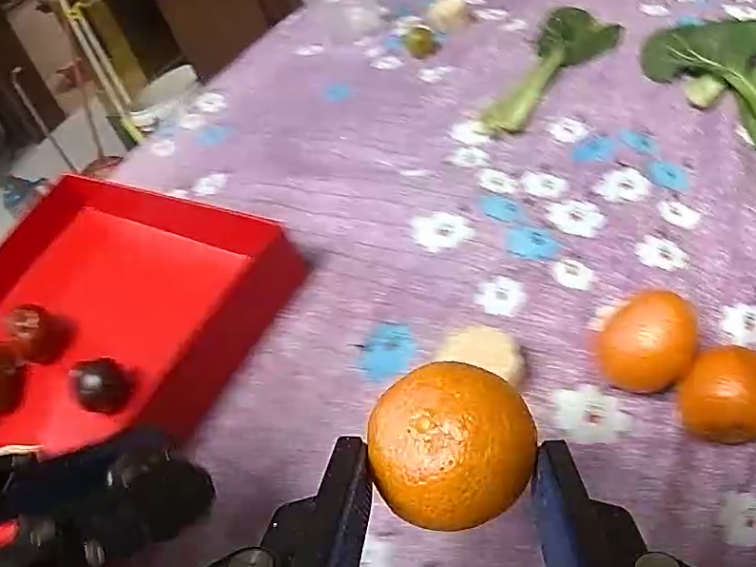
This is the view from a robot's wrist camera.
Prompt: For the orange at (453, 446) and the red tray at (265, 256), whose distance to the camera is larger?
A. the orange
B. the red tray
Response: B

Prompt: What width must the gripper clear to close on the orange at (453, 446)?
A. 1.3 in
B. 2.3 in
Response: A

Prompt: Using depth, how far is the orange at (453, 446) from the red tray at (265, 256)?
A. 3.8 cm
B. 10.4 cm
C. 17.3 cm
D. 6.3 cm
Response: C

